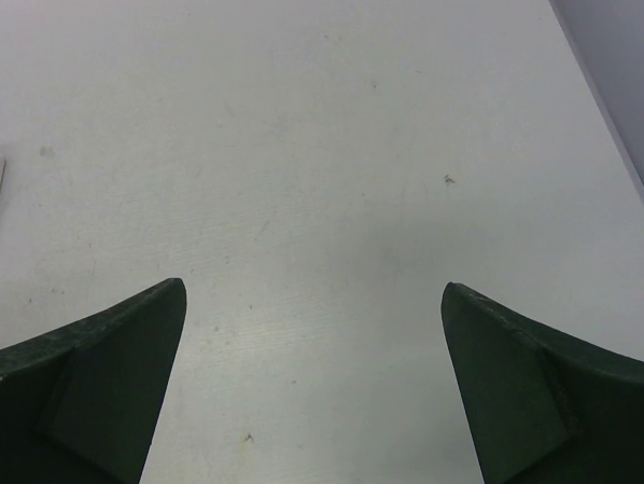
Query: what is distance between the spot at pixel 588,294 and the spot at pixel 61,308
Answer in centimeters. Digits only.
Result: 50.9
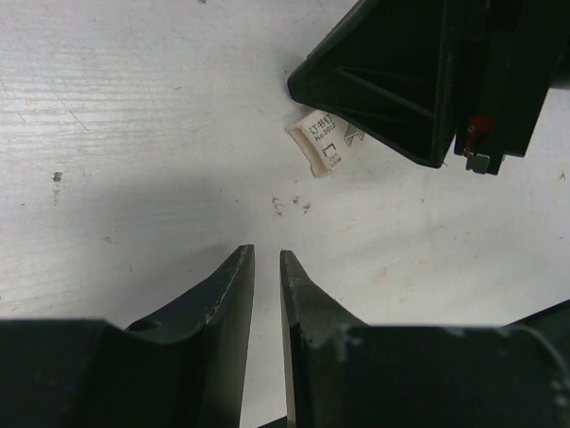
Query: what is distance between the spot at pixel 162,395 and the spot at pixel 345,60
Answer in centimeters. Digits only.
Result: 13.2
